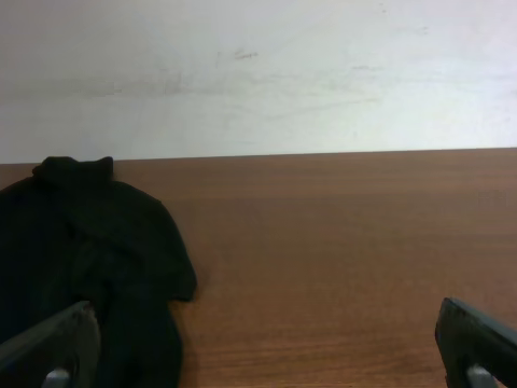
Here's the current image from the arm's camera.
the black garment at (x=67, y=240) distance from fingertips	36 cm
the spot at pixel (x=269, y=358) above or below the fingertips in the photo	below
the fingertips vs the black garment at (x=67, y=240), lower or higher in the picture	lower
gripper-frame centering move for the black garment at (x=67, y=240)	left by 22 cm; down by 14 cm
